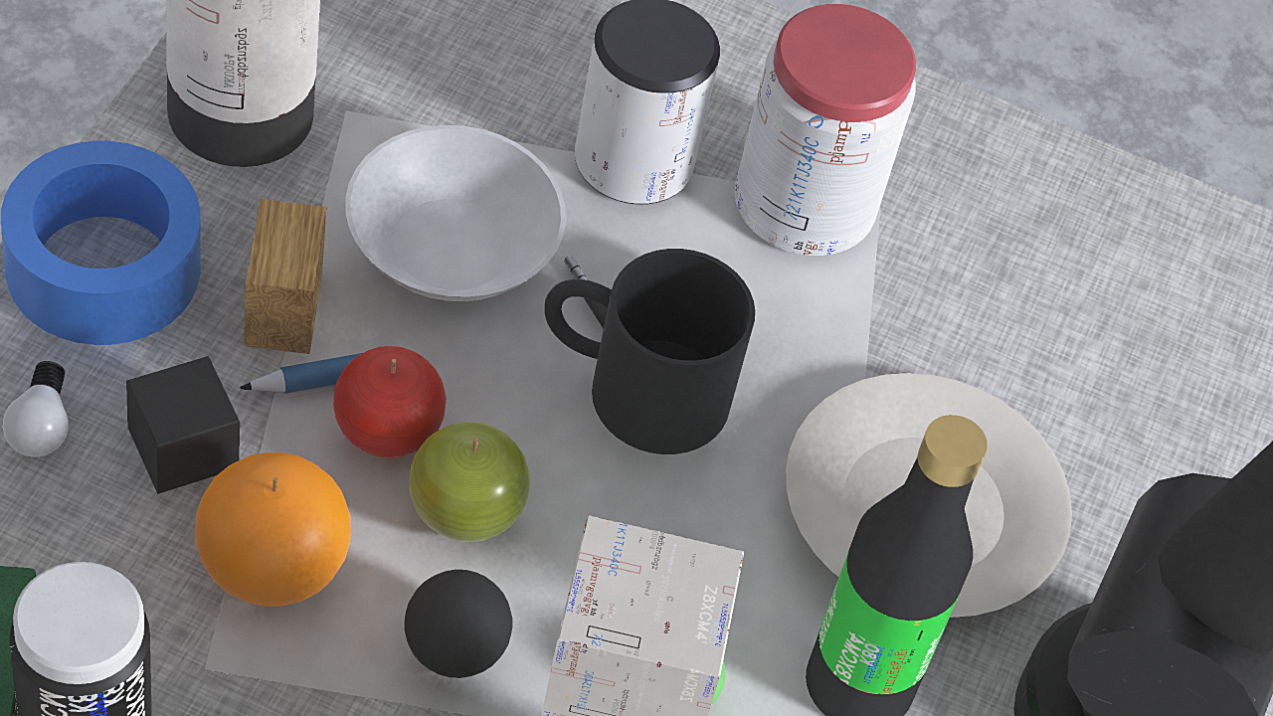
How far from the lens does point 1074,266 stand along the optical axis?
1.67 m

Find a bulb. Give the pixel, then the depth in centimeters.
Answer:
(38, 414), 146.7 centimeters

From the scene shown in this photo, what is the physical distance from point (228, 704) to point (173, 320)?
250 mm

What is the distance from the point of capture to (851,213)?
63.56 inches

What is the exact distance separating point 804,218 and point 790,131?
6.8 centimetres

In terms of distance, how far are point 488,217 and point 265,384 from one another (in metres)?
0.18

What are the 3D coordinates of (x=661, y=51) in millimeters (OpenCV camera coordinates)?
(15, -178, 1580)

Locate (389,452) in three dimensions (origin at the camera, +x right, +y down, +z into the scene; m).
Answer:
(-0.135, 0.052, 1.494)

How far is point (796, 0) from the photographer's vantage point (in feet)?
9.59

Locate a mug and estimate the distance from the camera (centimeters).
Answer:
(672, 324), 157.6 centimeters

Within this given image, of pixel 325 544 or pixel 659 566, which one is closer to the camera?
pixel 659 566

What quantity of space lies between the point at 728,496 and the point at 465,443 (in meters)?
0.17

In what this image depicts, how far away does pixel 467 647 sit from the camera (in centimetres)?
140.5

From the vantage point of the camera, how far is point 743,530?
1.52 meters

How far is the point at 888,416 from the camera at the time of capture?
1.57 metres

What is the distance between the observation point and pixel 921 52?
2.90 m

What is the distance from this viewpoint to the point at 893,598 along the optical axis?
1.35 meters

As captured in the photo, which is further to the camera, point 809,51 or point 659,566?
point 809,51

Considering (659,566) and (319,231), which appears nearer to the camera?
(659,566)
